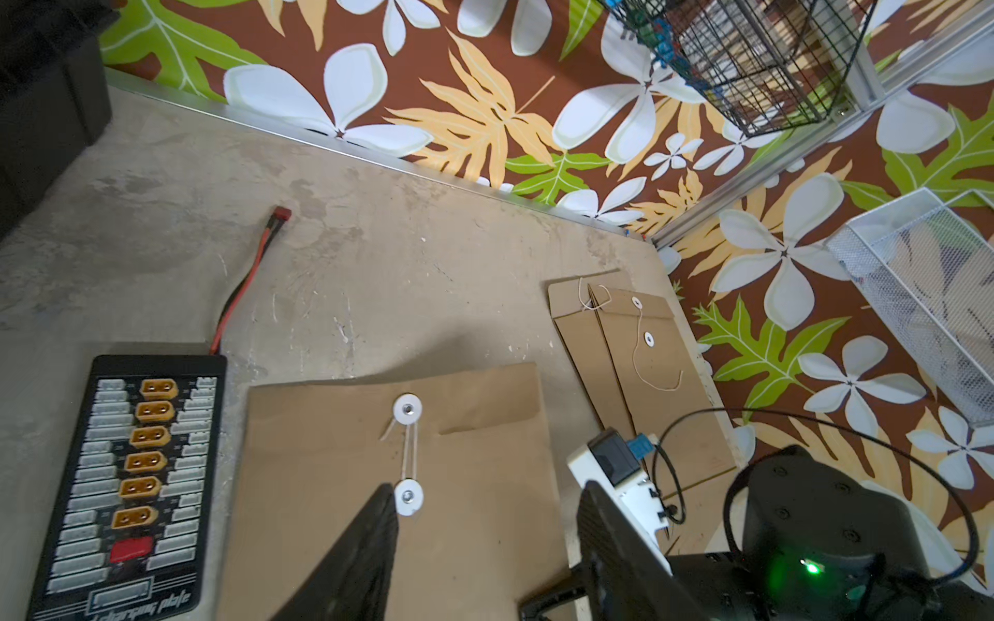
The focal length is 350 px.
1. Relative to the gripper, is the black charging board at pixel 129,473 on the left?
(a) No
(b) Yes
b
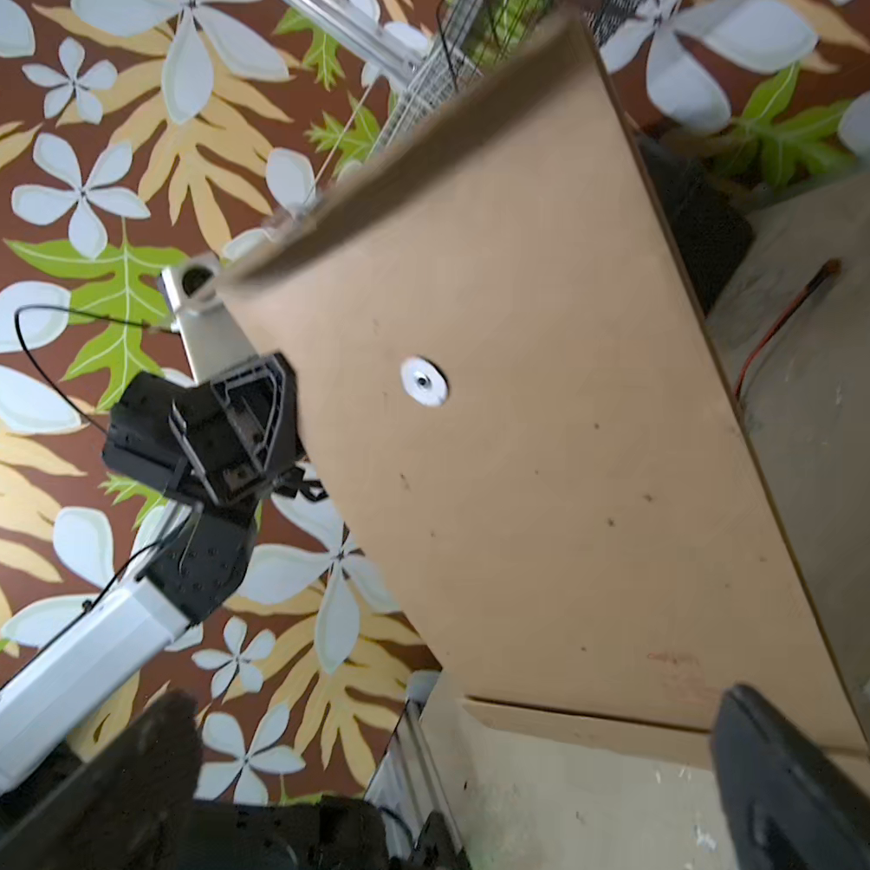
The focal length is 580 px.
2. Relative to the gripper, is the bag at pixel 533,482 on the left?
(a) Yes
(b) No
b
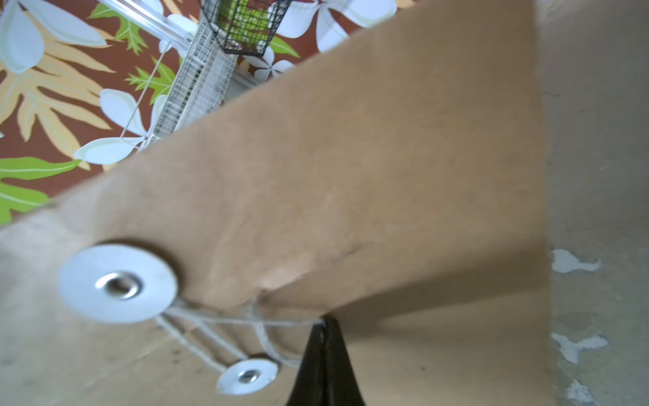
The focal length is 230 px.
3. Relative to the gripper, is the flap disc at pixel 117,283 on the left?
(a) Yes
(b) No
a
